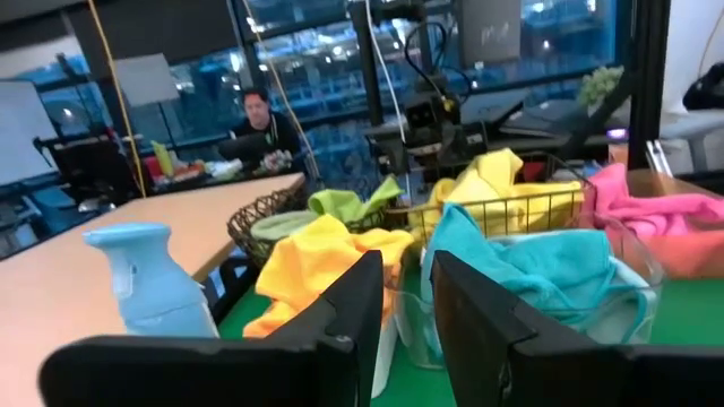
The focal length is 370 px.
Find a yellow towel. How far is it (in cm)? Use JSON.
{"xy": [514, 208], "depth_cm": 51.6}
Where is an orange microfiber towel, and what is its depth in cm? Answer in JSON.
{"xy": [318, 253], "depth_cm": 36.8}
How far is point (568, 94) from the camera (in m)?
3.174
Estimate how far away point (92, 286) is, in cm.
72.4
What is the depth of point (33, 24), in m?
3.346
